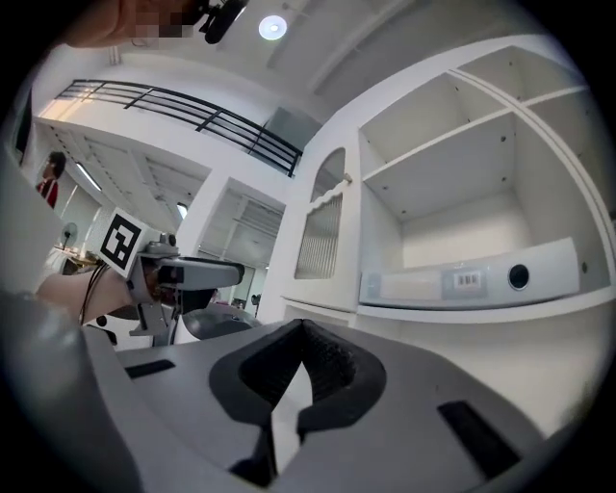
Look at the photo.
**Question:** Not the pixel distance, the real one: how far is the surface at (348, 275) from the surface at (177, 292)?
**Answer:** 28.3 cm

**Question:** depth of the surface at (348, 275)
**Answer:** 27.4 cm

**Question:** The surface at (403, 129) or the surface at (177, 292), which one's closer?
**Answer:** the surface at (177, 292)

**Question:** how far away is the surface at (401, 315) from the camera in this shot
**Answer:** 17.8 cm

